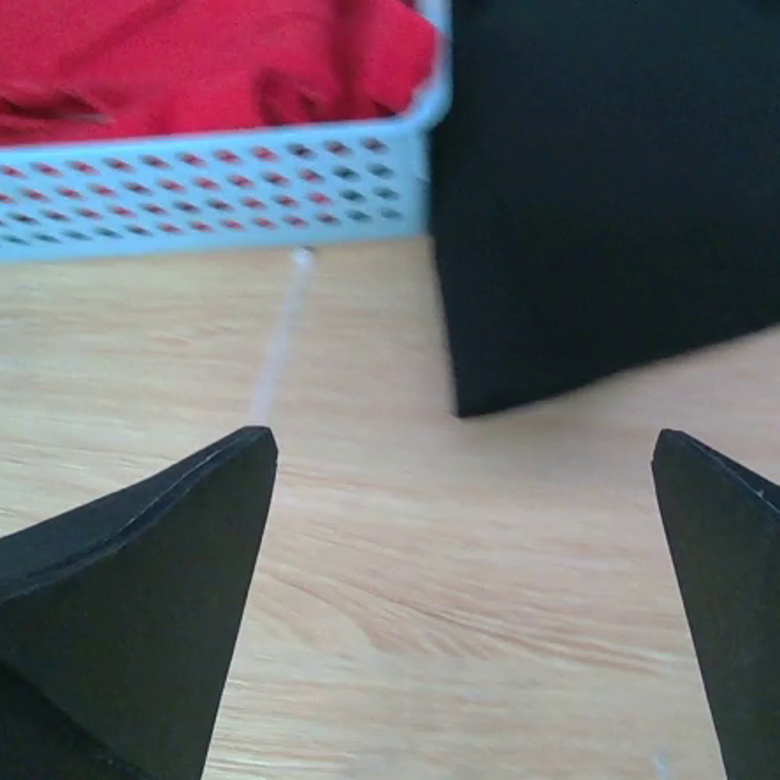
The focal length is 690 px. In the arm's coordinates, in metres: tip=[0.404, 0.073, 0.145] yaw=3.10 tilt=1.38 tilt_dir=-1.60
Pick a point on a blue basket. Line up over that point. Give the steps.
Blue basket: at (322, 183)
Going straight down, the gripper lands at: (477, 562)
Gap right in the image ≈ -0.060 m
Gap up in the image ≈ 0.147 m
Image right, in the arm's axes = (cos(yaw), sin(yaw)) = (cos(3.10), sin(3.10)) = (-0.999, 0.042)
Image up, in the arm's axes = (-sin(yaw), cos(yaw)) = (-0.042, -0.999)
Move = gap right * image right + gap up * image up = -0.060 * (-0.999, 0.042) + 0.147 * (-0.042, -0.999) = (0.054, -0.149) m
New position = tip + move = (0.404, 0.073) + (0.054, -0.149) = (0.458, -0.076) m
Distance to move = sqrt(0.054^2 + (-0.149)^2) = 0.158 m
Lined up already (within 0.02 m)? 0.158 >= 0.02, so no
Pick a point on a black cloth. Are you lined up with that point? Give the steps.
Black cloth: at (703, 139)
Going straight down, the gripper lands at: (477, 562)
Gap right in the image ≈ 0.110 m
Gap up in the image ≈ 0.181 m
Image right, in the arm's axes = (cos(yaw), sin(yaw)) = (cos(3.10), sin(3.10)) = (-0.999, 0.042)
Image up, in the arm's axes = (-sin(yaw), cos(yaw)) = (-0.042, -0.999)
Move = gap right * image right + gap up * image up = 0.110 * (-0.999, 0.042) + 0.181 * (-0.042, -0.999) = (-0.117, -0.176) m
New position = tip + move = (0.404, 0.073) + (-0.117, -0.176) = (0.287, -0.103) m
Distance to move = sqrt((-0.117)^2 + (-0.176)^2) = 0.211 m
Lined up (within 0.02 m)? 0.211 >= 0.02, so no
